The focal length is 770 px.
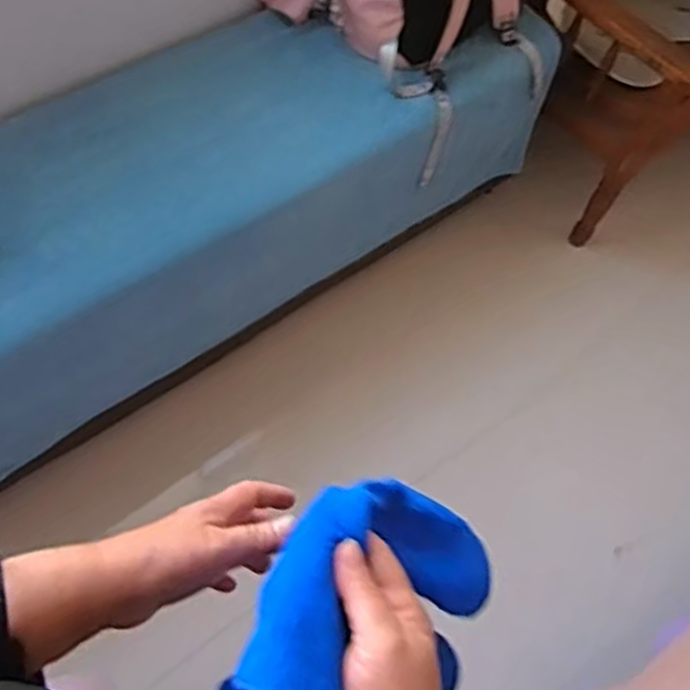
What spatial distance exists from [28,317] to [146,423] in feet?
1.67

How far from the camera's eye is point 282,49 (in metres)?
1.35

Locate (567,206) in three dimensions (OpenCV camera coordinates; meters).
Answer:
(0.534, -0.345, 1.880)

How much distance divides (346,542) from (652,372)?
5.302 ft

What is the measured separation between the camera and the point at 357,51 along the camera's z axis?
1352mm

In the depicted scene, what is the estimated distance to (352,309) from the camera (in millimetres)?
1766

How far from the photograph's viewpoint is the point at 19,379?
112.8 centimetres

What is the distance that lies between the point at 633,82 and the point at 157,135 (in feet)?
3.13

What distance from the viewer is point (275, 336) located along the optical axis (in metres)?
1.68

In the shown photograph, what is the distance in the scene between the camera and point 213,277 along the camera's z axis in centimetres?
127.3

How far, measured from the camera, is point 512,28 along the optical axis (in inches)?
55.96

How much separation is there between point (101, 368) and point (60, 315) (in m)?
0.17

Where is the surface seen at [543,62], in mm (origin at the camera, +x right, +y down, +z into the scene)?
(387, -560, 1490)

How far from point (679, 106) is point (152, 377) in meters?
1.18

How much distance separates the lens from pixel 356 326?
1783mm

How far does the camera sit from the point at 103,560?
16.88 inches

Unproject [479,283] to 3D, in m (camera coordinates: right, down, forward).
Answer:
(0.317, -0.157, 1.871)
